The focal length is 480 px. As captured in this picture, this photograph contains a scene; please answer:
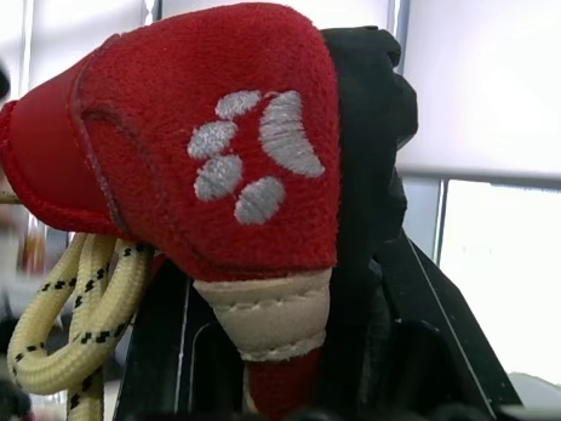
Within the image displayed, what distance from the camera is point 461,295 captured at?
7.1 cm

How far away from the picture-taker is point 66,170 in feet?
0.222

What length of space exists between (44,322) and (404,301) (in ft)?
0.185

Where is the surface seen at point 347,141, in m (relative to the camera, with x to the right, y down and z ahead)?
(0.009, -0.009, 0.064)

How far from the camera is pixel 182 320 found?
0.214 ft

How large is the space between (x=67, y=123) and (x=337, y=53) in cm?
3.9

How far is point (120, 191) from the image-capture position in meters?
0.061

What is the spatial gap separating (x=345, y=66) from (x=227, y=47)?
1.7 cm

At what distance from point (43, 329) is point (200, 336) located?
0.029 m

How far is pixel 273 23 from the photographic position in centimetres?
6.0

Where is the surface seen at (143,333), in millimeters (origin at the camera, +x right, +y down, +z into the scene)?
(-19, 17, 64)

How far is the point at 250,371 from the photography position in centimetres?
6.5

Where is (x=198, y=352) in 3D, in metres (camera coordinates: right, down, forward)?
(-0.011, 0.019, 0.063)

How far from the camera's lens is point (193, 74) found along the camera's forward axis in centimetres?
5.9

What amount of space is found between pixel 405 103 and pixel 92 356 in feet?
0.187

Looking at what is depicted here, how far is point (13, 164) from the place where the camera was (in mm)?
75

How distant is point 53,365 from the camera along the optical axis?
0.067 metres
